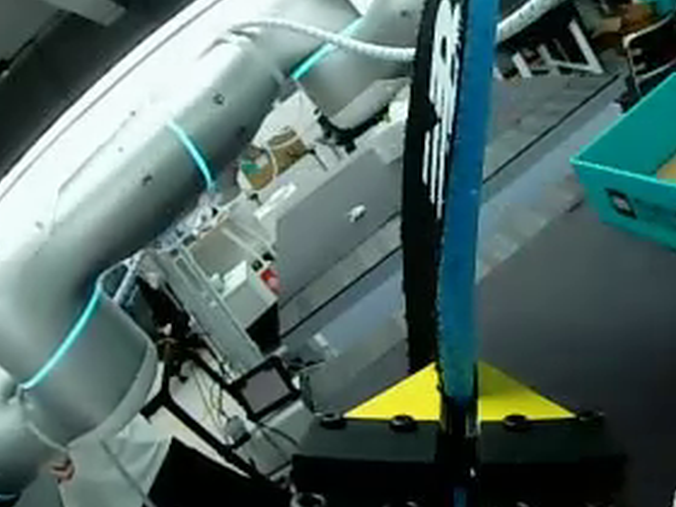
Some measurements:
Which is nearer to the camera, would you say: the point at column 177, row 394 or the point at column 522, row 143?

The point at column 522, row 143

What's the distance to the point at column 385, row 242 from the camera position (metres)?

1.48 m

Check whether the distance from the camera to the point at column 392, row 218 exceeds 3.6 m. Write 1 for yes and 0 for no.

0

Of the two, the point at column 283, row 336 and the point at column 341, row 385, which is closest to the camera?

The point at column 341, row 385

